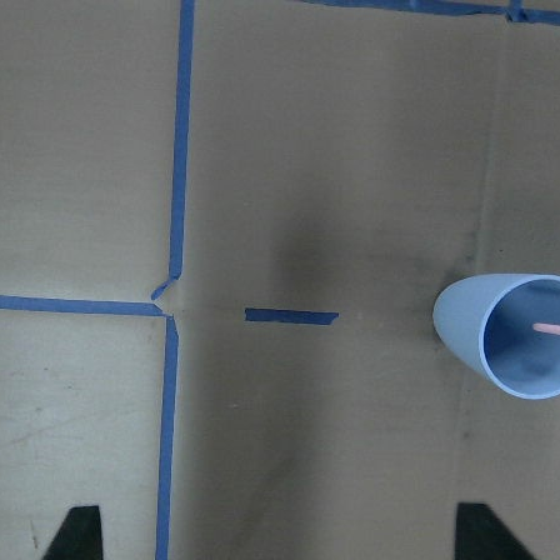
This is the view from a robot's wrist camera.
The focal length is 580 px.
would 37 cm of forward travel leave the gripper short of the cup near x=485, y=313
Options: No | Yes
No
I need to line up with the cup near x=485, y=313. How far sideways?
Options: 14.1 cm left | 14.1 cm right
14.1 cm right
What's the image-vertical offset of the cup near x=485, y=313 from the gripper's line in the wrist camera?
Options: 3.0 cm up | 3.0 cm down
3.0 cm up
